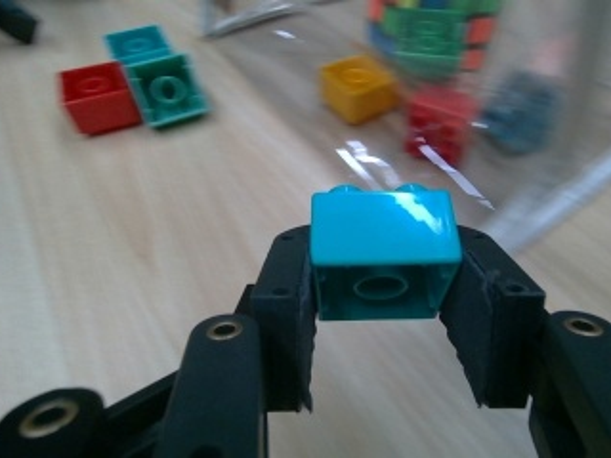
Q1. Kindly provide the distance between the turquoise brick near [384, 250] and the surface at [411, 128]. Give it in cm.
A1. 14.3 cm.

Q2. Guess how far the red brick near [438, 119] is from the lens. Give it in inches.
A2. 7.5 in.

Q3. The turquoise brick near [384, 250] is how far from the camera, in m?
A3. 0.076 m.

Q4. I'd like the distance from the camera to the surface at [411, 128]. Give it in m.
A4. 0.203 m.

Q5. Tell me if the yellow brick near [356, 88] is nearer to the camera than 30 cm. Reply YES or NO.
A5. YES.

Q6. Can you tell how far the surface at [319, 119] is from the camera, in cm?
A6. 23.6 cm.

